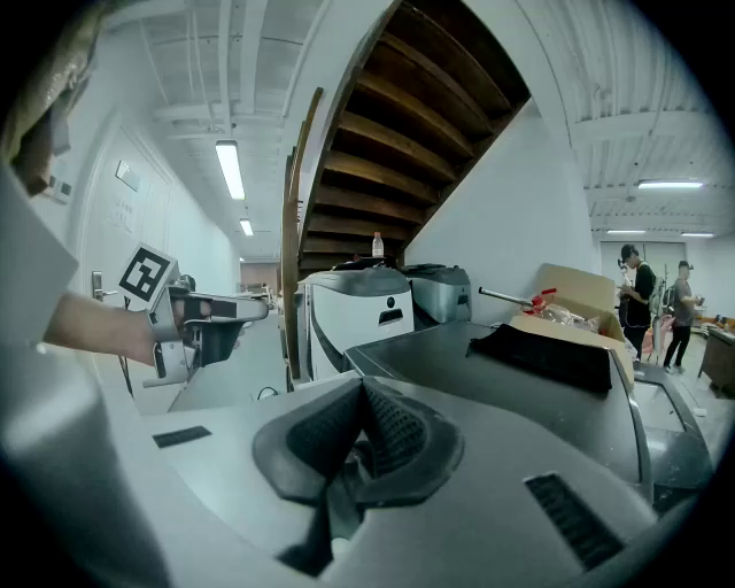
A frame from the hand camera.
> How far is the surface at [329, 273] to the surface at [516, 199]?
1.499 meters.
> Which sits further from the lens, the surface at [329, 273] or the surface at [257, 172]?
The surface at [257, 172].
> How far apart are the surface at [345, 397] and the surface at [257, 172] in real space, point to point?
3.056 meters.
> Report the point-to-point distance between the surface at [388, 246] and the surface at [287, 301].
1.308 meters.
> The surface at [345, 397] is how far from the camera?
0.088 meters.
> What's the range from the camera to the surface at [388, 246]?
2.061 meters.
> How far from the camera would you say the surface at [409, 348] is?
0.450 meters.
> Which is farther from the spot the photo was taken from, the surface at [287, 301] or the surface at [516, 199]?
The surface at [287, 301].
